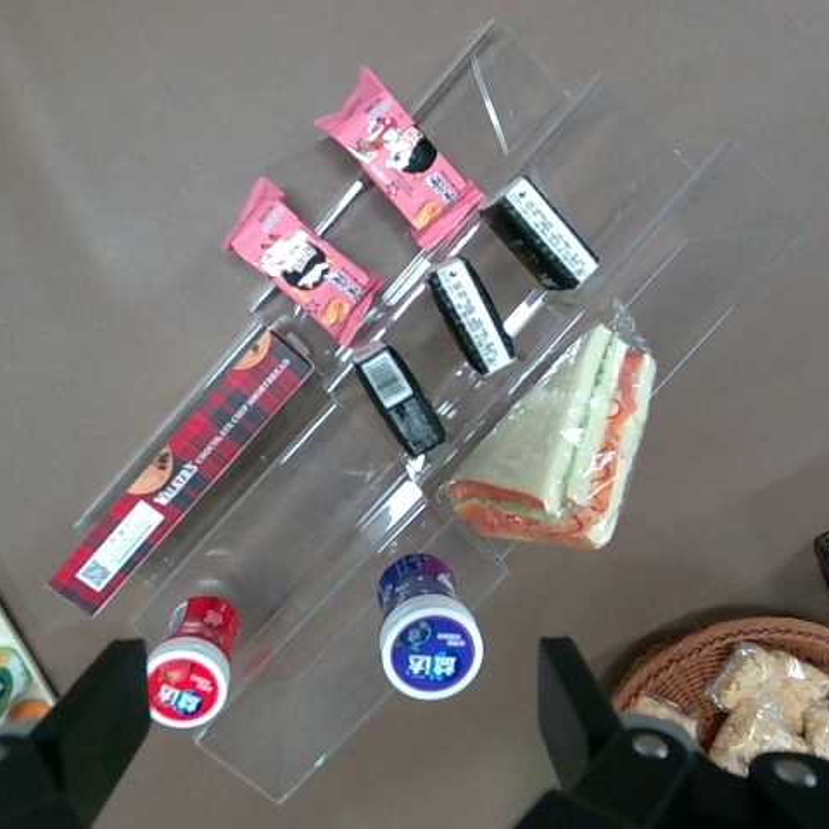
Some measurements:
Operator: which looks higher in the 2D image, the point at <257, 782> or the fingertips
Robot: the fingertips
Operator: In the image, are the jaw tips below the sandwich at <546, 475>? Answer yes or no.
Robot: yes
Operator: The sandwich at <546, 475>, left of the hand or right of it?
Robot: right
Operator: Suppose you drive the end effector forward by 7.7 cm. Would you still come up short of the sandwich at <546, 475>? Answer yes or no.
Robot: yes
